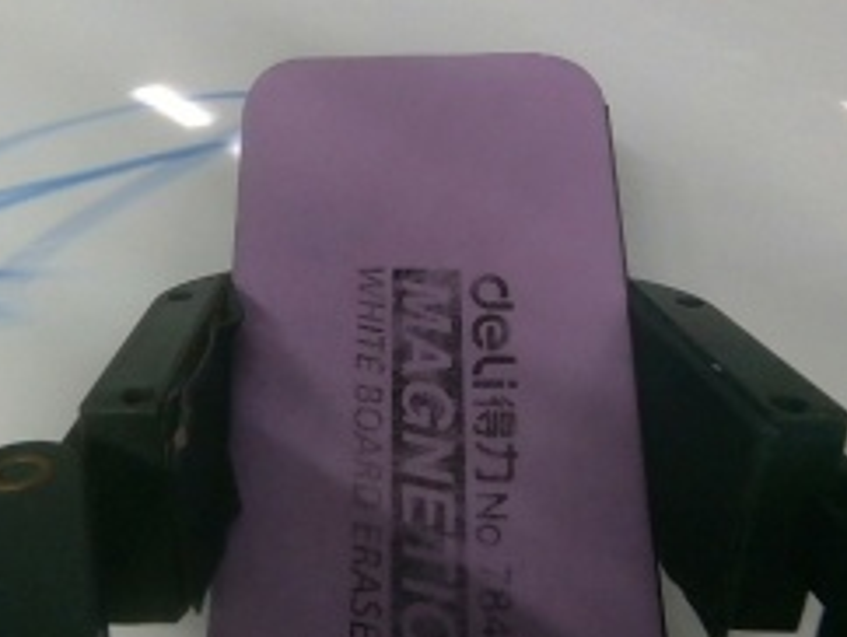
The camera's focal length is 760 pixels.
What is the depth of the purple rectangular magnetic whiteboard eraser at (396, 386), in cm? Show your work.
Actual size ≈ 4.3 cm
Edges: (236, 386), (631, 386)
Size in the image = 631 - 236 = 395 px
Distance from the camera = focal length · actual size / size in the image = 760 · 4.3 / 395 = 8.3 cm
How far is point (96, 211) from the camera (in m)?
0.132
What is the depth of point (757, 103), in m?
0.134
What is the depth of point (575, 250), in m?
0.086
